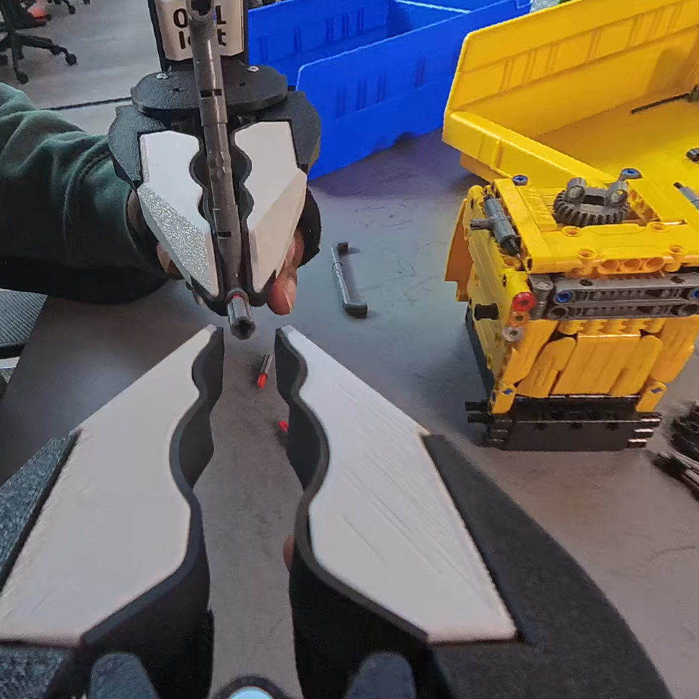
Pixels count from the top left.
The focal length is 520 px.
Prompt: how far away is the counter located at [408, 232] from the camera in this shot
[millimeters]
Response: 438

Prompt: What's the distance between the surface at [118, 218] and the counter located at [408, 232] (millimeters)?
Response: 227

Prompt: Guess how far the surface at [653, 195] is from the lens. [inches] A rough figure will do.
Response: 10

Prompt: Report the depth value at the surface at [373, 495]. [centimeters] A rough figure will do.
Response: 8

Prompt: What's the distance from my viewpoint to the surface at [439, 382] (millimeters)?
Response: 318

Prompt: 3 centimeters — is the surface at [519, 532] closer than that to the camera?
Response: nope

